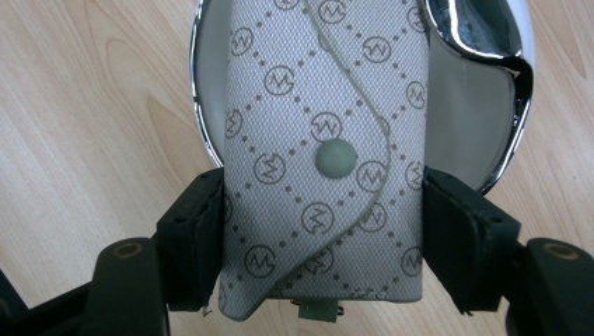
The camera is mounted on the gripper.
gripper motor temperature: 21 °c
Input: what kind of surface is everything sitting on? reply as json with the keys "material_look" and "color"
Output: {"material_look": "wood grain", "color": "light brown"}
Input: need width of the round snap button at <325, 150>
(Unit: mm)
Output: 10 mm.
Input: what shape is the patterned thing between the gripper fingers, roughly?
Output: it's roughly a flat rectangle.
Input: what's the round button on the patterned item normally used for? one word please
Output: fastening
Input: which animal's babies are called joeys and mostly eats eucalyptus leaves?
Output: the koala
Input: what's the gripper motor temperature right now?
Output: 21 °c
